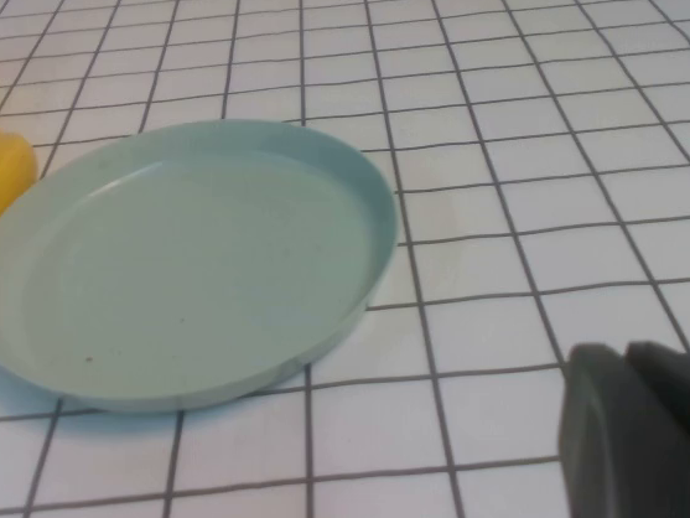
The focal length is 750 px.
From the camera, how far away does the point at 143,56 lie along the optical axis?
532mm

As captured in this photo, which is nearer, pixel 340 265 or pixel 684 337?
pixel 684 337

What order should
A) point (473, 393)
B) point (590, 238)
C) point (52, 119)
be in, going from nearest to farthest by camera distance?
1. point (473, 393)
2. point (590, 238)
3. point (52, 119)

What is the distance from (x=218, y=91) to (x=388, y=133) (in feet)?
0.410

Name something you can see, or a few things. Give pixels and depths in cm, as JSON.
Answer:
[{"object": "blue-green plate", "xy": [186, 260], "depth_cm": 35.0}]

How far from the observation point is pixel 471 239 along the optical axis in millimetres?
348

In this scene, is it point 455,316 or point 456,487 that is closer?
point 456,487

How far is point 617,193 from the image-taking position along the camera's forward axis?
36.4 centimetres

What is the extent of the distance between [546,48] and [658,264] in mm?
212

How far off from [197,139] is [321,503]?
0.230 m

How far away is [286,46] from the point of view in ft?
1.721

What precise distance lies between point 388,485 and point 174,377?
0.097 m

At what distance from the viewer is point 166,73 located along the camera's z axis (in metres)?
0.508

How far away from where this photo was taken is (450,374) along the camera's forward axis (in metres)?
0.287

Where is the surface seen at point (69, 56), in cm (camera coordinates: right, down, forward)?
(-19.8, -14.6, 54.3)

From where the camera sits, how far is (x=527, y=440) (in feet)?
0.858

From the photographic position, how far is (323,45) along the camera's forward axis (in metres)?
0.521

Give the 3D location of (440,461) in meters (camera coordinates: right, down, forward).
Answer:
(0.033, 0.069, 0.258)
